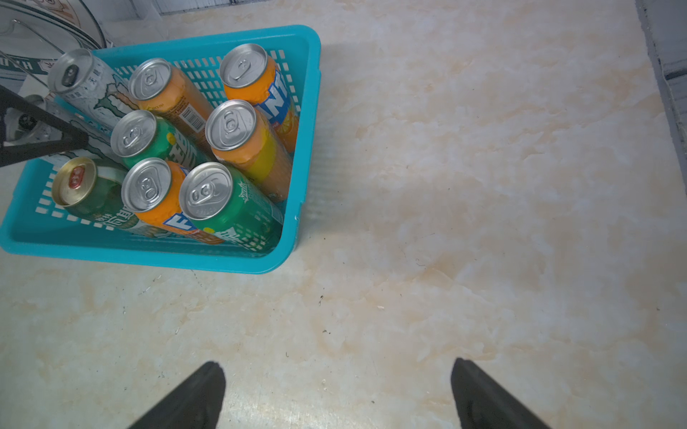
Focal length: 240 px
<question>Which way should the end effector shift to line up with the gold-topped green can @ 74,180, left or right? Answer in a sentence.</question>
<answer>Horizontally, the gold-topped green can @ 74,180 is offset from the gripper to the left.</answer>
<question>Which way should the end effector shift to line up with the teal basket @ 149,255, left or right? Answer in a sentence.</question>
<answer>Horizontally, the teal basket @ 149,255 is offset from the gripper to the left.</answer>
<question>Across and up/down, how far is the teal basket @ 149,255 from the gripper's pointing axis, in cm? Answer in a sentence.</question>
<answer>In the end effector's frame, pointing the fingers straight at the teal basket @ 149,255 calls for a shift of 18.2cm left and 3.7cm down.</answer>
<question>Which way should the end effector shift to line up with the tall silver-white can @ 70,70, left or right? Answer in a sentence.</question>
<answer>Horizontally, the tall silver-white can @ 70,70 is offset from the gripper to the left.</answer>
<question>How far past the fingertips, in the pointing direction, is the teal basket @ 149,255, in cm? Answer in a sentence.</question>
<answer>Depth-wise, along the approach, the teal basket @ 149,255 lies in front of the fingers by 12.9cm.</answer>
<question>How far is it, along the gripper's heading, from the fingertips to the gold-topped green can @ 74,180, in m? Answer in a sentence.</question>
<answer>Along the gripper's pointing direction, the gold-topped green can @ 74,180 lies ahead of the fingertips by 0.182m.</answer>
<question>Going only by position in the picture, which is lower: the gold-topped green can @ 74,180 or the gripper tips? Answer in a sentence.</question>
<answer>The gripper tips are lower in the picture.</answer>
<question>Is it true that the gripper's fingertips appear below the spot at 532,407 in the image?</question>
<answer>No.</answer>
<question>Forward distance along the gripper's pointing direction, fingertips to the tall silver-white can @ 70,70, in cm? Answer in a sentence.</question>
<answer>In the gripper's forward direction, the gap from the tips to the tall silver-white can @ 70,70 measures 22.7cm.</answer>
